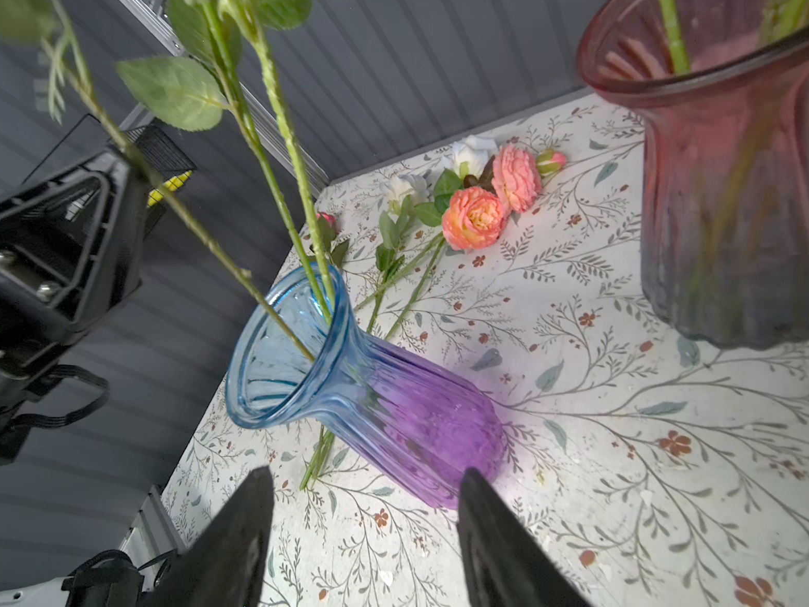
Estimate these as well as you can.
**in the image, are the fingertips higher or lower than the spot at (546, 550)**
higher

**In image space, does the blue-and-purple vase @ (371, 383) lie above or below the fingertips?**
above

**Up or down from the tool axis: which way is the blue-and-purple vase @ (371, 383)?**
down

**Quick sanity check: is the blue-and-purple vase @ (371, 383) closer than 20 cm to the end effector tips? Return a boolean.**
true

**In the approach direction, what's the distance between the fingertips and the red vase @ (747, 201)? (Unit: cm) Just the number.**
9.9

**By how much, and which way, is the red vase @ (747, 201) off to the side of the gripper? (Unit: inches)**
right by 7.1

